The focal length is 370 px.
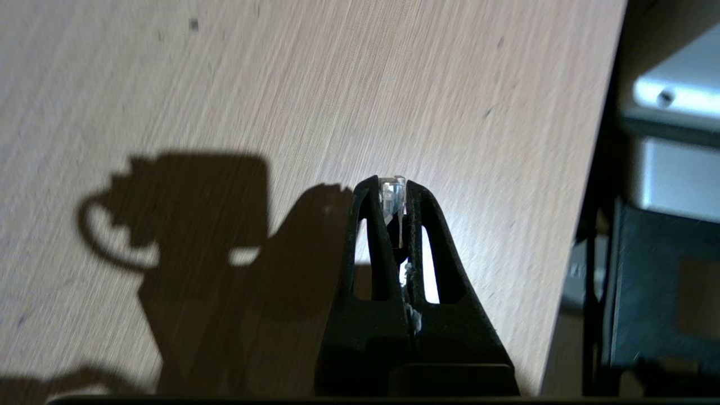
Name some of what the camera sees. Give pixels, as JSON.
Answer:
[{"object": "ethernet cable", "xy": [392, 198]}]

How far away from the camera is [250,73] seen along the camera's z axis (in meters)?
0.183

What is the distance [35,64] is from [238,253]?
0.428 feet

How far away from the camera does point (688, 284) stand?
0.267 m

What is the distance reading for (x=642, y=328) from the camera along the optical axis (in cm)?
26.4

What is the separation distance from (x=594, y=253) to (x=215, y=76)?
293mm

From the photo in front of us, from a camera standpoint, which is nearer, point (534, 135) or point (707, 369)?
point (534, 135)

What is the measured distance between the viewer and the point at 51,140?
6.70 inches

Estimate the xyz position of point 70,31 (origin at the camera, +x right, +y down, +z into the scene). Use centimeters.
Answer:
(-13.9, -8.4, 17.4)

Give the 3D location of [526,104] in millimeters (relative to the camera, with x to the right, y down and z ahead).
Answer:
(92, -56, 198)

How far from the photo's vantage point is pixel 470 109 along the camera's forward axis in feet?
0.637

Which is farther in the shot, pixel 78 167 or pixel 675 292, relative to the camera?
pixel 675 292

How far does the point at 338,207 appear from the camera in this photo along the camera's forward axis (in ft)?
0.601

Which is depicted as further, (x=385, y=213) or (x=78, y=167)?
(x=78, y=167)

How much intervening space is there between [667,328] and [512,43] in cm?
23.8

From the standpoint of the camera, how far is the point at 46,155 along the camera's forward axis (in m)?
0.170

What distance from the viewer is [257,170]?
180 millimetres

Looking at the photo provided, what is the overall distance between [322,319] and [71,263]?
0.391 feet
